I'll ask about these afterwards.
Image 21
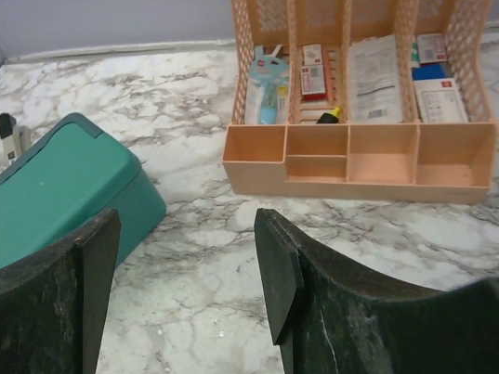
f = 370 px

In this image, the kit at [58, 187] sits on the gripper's left.
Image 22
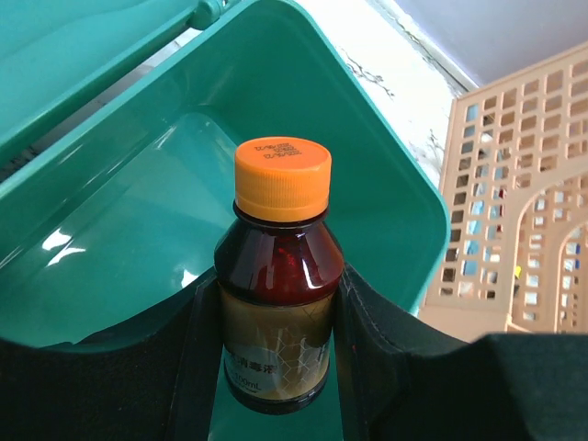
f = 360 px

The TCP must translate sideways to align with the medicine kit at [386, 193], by 6.1 centimeters to the right.
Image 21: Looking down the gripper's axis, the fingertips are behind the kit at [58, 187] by 19.0 centimeters.
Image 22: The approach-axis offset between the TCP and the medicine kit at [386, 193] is 7.0 centimeters.
